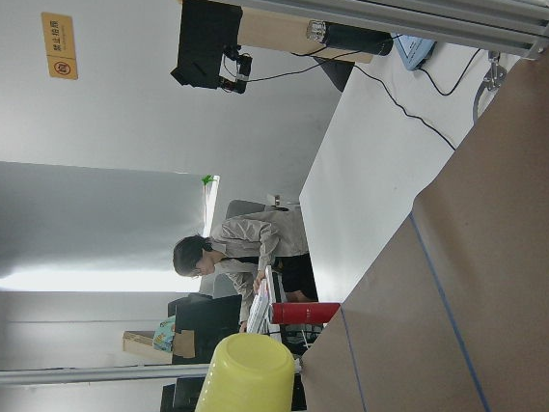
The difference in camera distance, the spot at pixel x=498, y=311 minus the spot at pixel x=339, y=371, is -20.8 inches.
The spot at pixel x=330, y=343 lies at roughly 47.8 inches from the camera.
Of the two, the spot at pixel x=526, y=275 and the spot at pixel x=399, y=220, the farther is the spot at pixel x=399, y=220.
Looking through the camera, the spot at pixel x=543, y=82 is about 22.2 inches away.
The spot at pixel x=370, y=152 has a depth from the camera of 49.6 inches.
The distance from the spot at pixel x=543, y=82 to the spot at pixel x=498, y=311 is 12.5 inches.
